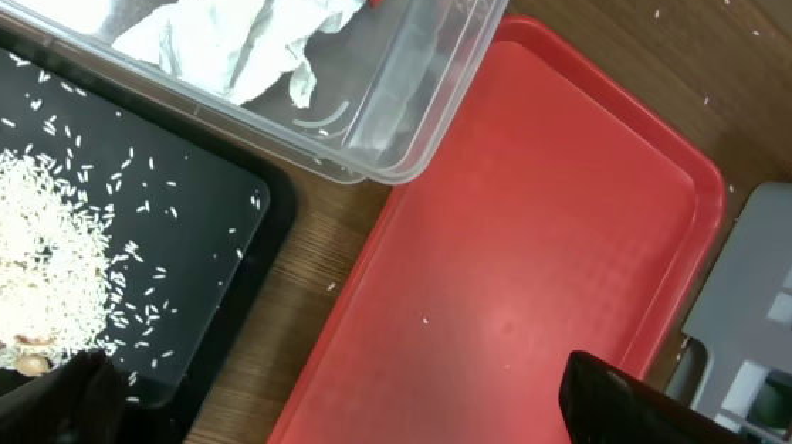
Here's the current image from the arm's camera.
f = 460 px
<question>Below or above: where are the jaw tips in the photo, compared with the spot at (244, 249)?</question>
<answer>below</answer>
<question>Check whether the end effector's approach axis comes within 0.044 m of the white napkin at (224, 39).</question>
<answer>no</answer>
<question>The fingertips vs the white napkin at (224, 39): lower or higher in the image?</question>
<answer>lower</answer>
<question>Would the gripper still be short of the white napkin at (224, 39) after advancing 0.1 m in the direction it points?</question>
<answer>yes</answer>
